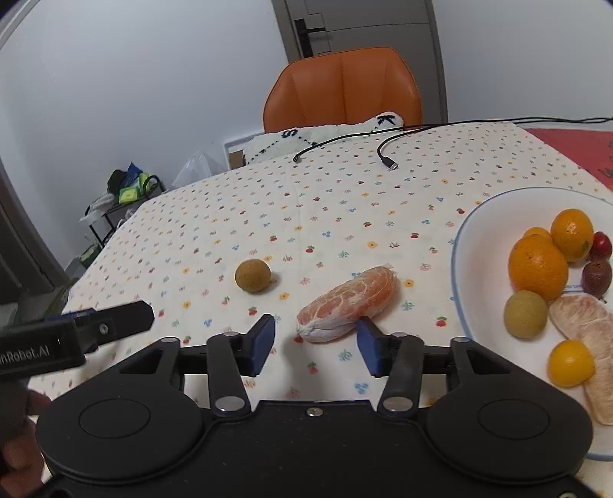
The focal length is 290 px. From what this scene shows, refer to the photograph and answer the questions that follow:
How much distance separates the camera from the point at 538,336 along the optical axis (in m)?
0.12

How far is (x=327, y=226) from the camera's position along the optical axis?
263 millimetres

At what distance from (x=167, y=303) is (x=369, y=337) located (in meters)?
0.20

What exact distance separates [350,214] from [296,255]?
69 millimetres

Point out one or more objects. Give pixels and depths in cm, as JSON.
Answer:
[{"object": "tablecloth", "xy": [268, 215], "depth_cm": 30.8}, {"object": "peeled pomelo segment", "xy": [351, 303], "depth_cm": 15.0}]

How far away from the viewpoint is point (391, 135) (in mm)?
436

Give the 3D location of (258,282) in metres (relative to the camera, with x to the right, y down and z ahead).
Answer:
(-0.043, 0.021, 0.209)

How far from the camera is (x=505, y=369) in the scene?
64 millimetres

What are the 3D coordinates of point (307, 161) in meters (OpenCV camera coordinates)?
(-0.012, -0.137, 0.411)

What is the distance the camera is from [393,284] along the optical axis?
6.78 inches

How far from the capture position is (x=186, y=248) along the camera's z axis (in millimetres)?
295

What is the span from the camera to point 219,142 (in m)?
1.56

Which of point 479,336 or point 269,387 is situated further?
point 269,387

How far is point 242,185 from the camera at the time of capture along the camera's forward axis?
1.302 ft

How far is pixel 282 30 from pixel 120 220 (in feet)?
4.81

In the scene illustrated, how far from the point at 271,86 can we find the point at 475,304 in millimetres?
1612

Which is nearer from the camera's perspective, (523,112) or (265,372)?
(265,372)

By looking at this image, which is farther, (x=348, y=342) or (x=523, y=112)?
(x=523, y=112)
